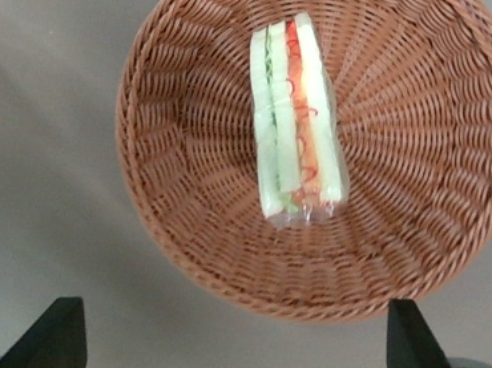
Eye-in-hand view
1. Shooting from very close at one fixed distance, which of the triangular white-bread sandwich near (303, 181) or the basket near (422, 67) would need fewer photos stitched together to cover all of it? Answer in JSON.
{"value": "the triangular white-bread sandwich"}
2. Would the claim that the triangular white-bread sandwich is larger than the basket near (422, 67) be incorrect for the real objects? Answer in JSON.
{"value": "yes"}
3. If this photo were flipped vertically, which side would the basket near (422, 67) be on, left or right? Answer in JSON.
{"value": "right"}
